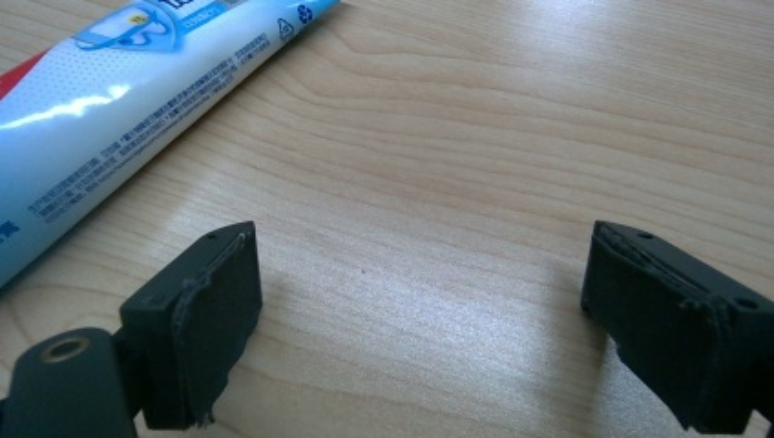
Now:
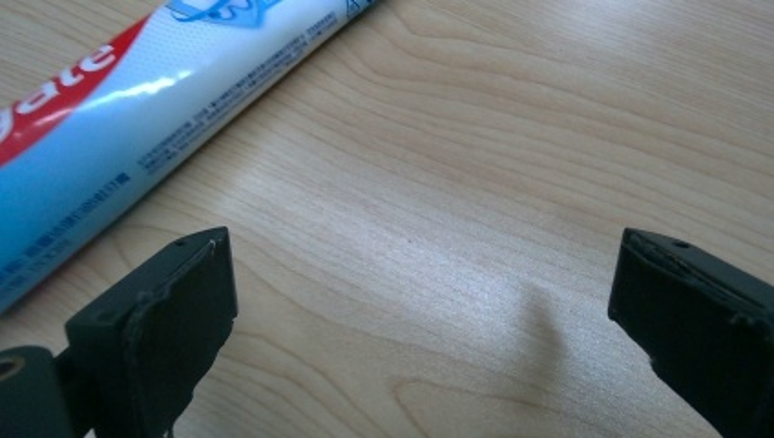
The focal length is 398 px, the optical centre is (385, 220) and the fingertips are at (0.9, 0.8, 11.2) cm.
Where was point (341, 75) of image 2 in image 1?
[279, 99]
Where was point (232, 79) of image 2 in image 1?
[148, 108]
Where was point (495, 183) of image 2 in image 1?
[456, 197]
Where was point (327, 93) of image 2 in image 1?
[264, 120]
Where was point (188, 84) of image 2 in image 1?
[93, 115]
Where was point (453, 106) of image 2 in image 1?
[403, 120]
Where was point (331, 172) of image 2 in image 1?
[270, 203]
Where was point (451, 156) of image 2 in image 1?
[405, 172]
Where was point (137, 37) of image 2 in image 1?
[31, 69]
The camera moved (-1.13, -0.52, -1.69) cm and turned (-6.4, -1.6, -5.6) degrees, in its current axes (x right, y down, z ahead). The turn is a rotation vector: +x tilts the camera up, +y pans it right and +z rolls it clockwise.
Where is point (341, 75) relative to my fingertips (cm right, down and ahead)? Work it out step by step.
In image 1: (279, 99)
Lens distortion: small
Corrected for the turn = (279, 99) rotated by (6.4, 1.6, 5.6) degrees = (301, 40)
Shift in x = 301 - 341 = -40 px
Pixels from centre = 301 - 385 = -84 px
Depth = (focal length * move right - pixels from centre * move ahead) / shift = (398 * (-1.13) - (-84) * (-1.69)) / (-40) = (-449.74 - 141.96) / (-40) = -591.7 / (-40) = 14.8 cm
Right of the camera = (x - centre x) * depth / focal length = (341 - 385) * 14.8 / 398 = -1.6 cm
Down from the camera = (y - centre y) * depth / focal length = (75 - 220) * 14.8 / 398 = -5.4 cm
From the fingertips = (right, down, depth) - fingertips = (-1.6, -5.4, 14.8) - (0.9, 0.8, 11.2) = (-2.5, -6.2, 3.6) cm
Between the fingers? no
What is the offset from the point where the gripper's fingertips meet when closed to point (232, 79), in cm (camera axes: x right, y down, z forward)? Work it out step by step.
In image 1: (148, 108)
Lens distortion: small
Corrected for the turn = (148, 108) rotated by (6.4, 1.6, 5.6) degrees = (168, 37)
Shift in x = 168 - 232 = -64 px
Pixels from centre = 168 - 385 = -217 px
Depth = (focal length * move right - pixels from centre * move ahead) / shift = (398 * (-1.13) - (-217) * (-1.69)) / (-64) = (-449.74 - 366.73) / (-64) = -816.47 / (-64) = 12.8 cm
Right of the camera = (x - centre x) * depth / focal length = (232 - 385) * 12.8 / 398 = -4.9 cm
Down from the camera = (y - centre y) * depth / focal length = (79 - 220) * 12.8 / 398 = -4.5 cm
From the fingertips = (right, down, depth) - fingertips = (-4.9, -4.5, 12.8) - (0.9, 0.8, 11.2) = (-5.8, -5.3, 1.6) cm
Between the fingers? no
